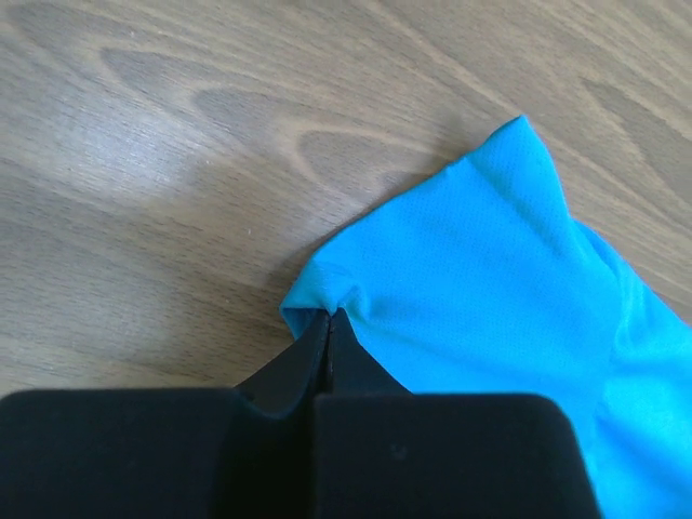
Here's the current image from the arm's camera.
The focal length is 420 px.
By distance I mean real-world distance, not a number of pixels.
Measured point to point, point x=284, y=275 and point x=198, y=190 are 1.6 inches apart.
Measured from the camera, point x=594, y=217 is 7.6 inches away.
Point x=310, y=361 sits 3.7 inches from the camera.
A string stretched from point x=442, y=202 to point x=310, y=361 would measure 3.5 inches.
